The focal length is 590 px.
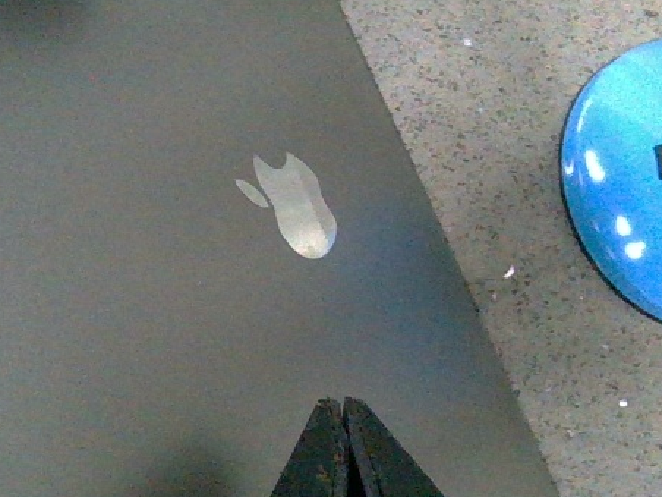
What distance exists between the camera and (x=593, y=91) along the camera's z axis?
0.932 feet

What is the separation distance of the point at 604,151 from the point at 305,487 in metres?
0.24

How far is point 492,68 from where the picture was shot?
11.16 inches

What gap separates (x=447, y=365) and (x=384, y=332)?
2.9 centimetres

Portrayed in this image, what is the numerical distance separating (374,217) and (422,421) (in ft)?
0.27

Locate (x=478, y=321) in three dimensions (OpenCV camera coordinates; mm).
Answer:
(60, 30, 243)

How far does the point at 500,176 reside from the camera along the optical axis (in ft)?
0.89

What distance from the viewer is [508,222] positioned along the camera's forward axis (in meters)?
0.27

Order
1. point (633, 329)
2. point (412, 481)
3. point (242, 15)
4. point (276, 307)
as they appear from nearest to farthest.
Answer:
point (412, 481), point (276, 307), point (242, 15), point (633, 329)

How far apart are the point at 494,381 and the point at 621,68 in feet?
0.53

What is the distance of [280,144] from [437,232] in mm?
74

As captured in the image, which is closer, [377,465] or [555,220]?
[377,465]

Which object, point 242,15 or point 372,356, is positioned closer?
point 372,356

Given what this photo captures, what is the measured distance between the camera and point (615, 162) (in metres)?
0.27

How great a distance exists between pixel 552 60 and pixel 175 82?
0.591ft

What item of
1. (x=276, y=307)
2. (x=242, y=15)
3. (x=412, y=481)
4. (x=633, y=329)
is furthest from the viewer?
(x=633, y=329)

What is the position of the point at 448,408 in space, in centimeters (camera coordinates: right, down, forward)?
(4.6, 6.3, 23.0)

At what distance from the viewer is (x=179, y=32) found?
23.6cm

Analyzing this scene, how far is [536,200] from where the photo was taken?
27.2 centimetres

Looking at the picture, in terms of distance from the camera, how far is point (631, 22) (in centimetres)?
31.2

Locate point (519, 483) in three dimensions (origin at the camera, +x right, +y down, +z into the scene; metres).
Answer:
(0.074, 0.092, 0.230)

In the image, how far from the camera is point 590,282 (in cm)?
26.9

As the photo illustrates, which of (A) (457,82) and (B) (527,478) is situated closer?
(B) (527,478)
